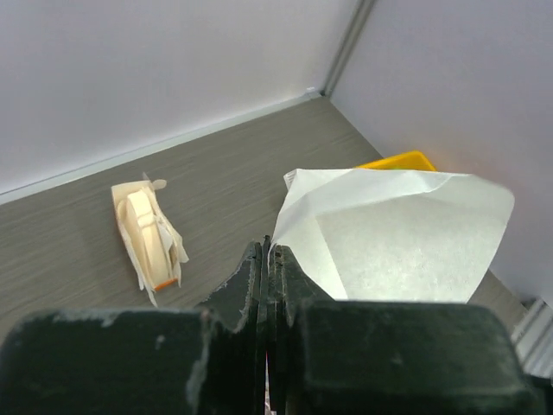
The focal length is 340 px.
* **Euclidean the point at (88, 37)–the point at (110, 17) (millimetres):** 42
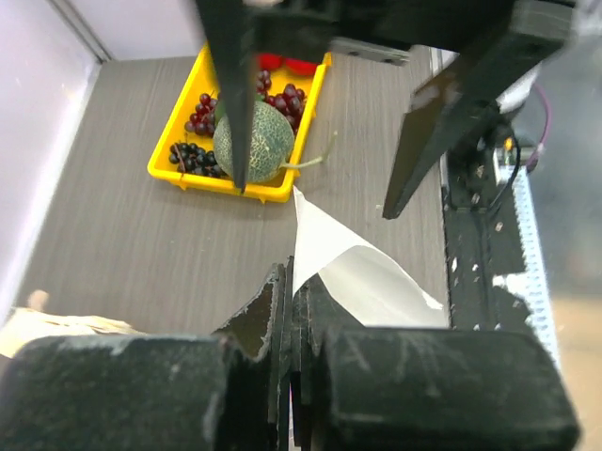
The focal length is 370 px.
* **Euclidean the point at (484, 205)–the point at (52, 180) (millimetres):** 779
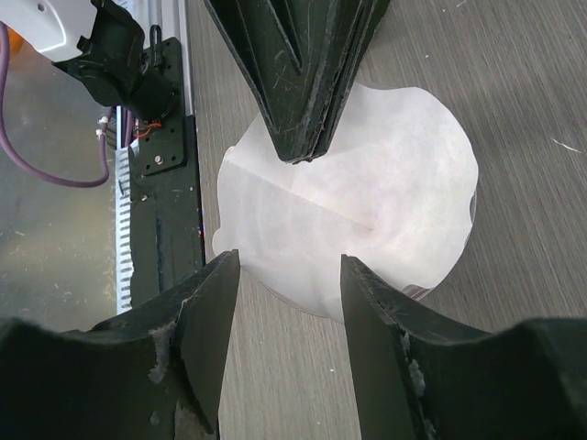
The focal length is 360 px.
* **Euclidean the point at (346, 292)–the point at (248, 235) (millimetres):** 52
